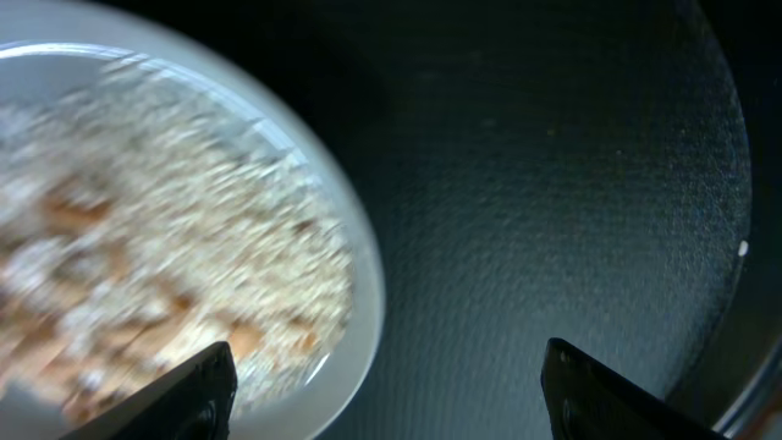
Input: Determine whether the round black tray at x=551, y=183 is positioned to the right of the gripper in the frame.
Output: yes
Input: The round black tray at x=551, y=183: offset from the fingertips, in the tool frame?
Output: 5.9 cm right, 2.0 cm up and 6.6 cm forward
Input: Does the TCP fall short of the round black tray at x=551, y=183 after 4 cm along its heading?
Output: yes
